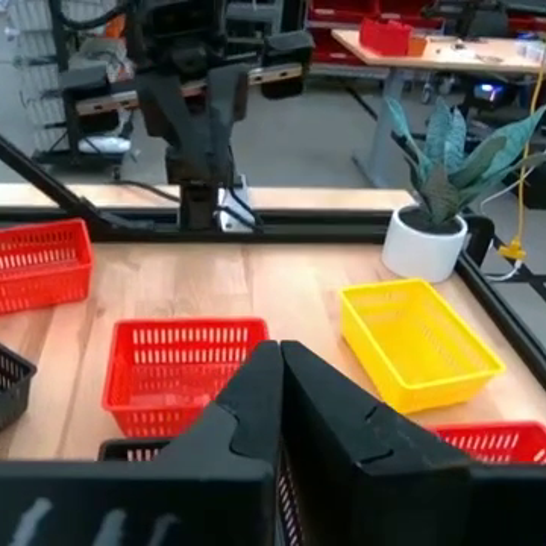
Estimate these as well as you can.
Measured across, the yellow basket at (428, 361) comes to 15.5 centimetres.
The red basket at (178, 357) appears at a camera distance of 50.7 centimetres.
Measured from the camera, the yellow basket at (428, 361) is 53.5 centimetres away.
